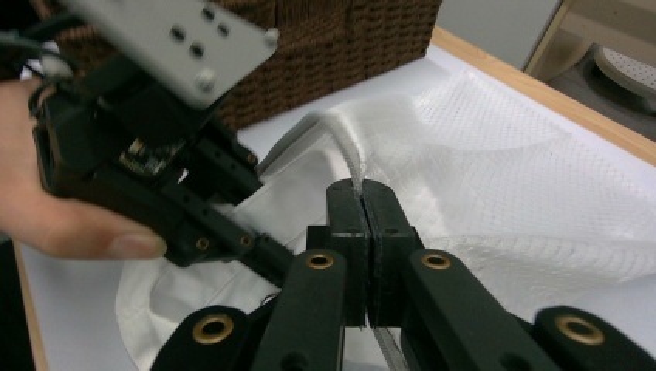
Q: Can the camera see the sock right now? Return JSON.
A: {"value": false}
Q: Which of the spot at pixel (365, 306) and the spot at pixel (458, 147) is at the front, depth-wise? Return JSON.
A: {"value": "spot at pixel (365, 306)"}
Q: Work out whether the basket at (348, 39) or the spot at pixel (588, 220) is the more distant one. Return JSON.
A: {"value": "basket at (348, 39)"}
